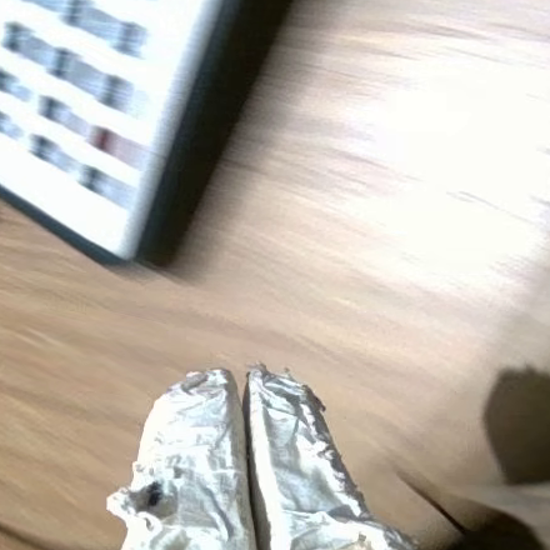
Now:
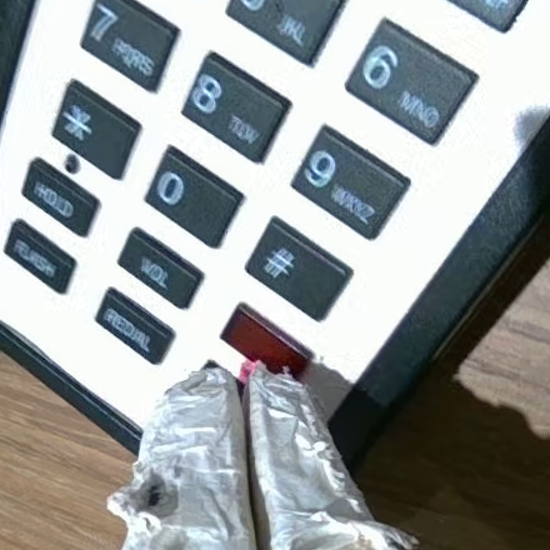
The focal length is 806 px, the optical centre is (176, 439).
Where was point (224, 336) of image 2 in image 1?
[91, 141]
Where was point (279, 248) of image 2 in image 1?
[110, 81]
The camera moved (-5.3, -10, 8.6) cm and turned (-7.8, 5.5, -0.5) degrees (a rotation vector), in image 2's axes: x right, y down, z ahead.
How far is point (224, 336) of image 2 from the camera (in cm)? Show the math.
Match in image 1: (91, 141)
Lens distortion: small
Corrected for the turn = (91, 141) rotated by (7.8, -5.5, 0.5) degrees = (7, 2)
Shift in y = 2 - 336 = -334 px
Pixels from centre = 2 - 439 = -437 px
Depth = (focal length * move down - pixels from centre * move ahead) / shift = (806 * (-10) - (-437) * 8.6) / (-334) = (-8060 - (-3758.2)) / (-334) = -4301.8 / (-334) = 12.9 cm
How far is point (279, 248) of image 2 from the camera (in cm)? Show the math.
Match in image 1: (110, 81)
Lens distortion: small
Corrected for the turn = (110, 81) rotated by (7.8, -5.5, 0.5) degrees = (27, -67)
Shift in y = -67 - 248 = -315 px
Pixels from centre = -67 - 439 = -506 px
Depth = (focal length * move down - pixels from centre * move ahead) / shift = (806 * (-10) - (-506) * 8.6) / (-315) = (-8060 - (-4351.6)) / (-315) = -3708.4 / (-315) = 11.8 cm
